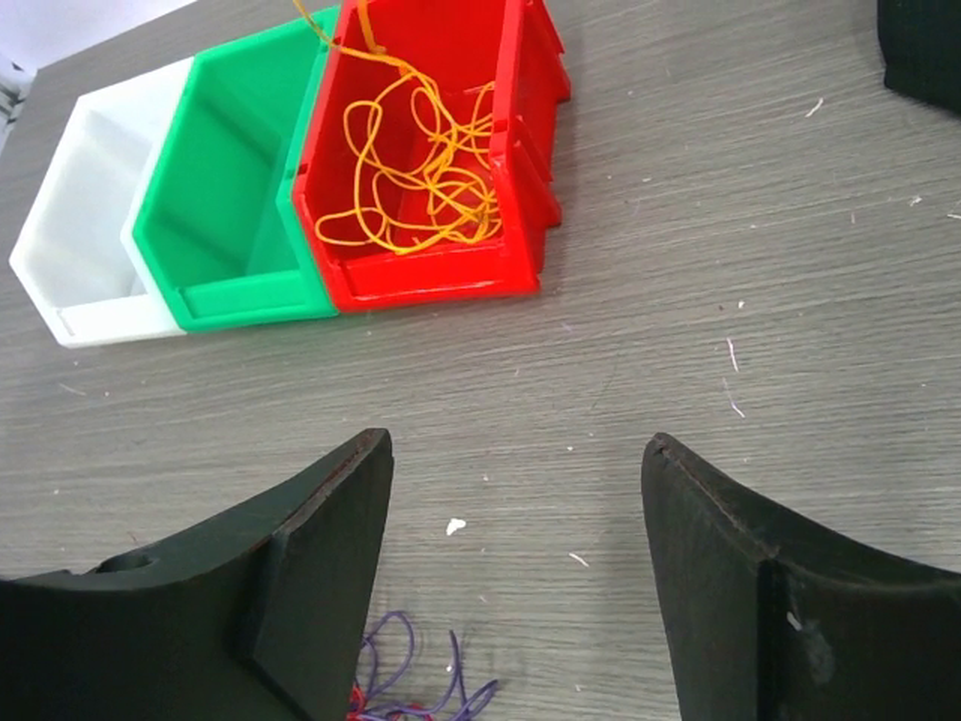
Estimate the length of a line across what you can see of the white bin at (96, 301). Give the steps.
Physical size ~ 18.6 cm
Opposite edges: (95, 344), (103, 88)
Size in the image = sqrt((103 - 95)**2 + (344 - 88)**2) = 256 px
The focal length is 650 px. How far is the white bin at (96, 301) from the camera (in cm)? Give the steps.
Depth = focal length * physical size / size in the image = 650 * 18.6 / 256 = 47.2 cm
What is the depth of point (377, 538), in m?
0.137
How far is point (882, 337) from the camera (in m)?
0.270
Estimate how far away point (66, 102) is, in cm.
66.4
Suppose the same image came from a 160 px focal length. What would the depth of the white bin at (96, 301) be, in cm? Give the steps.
Depth = focal length * physical size / size in the image = 160 * 18.6 / 256 = 11.6 cm
